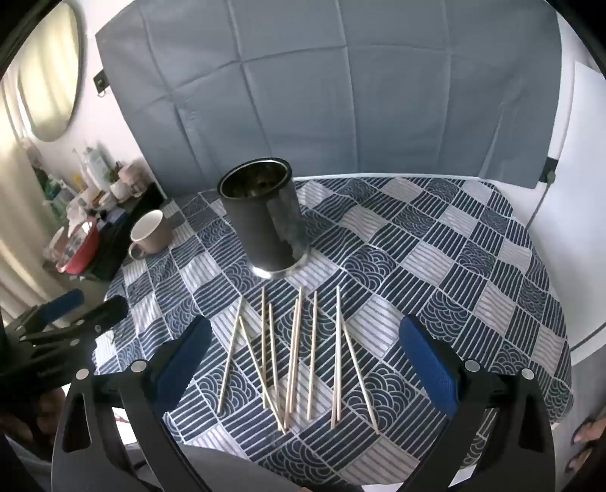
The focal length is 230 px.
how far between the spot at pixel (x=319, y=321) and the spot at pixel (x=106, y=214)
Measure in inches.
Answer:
Around 27.9in.
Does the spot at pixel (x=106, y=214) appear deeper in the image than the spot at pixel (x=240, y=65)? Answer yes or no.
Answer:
yes
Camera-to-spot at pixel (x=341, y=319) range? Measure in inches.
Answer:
12.5in.
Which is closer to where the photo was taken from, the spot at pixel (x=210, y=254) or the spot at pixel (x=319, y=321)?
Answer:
The spot at pixel (x=319, y=321), it seems.
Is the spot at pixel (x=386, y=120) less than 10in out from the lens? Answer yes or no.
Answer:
no
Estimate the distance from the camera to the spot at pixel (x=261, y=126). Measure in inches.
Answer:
It's about 18.1in away.
